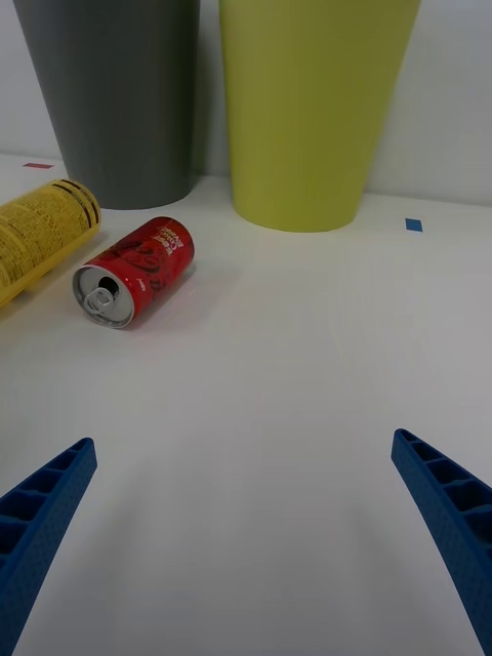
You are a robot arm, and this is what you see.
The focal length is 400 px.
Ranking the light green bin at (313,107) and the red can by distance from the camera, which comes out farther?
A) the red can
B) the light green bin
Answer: B
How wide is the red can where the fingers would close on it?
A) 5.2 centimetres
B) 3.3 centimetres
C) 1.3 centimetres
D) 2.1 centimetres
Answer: A
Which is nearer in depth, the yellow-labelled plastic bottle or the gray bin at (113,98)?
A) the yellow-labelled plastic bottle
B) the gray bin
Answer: A
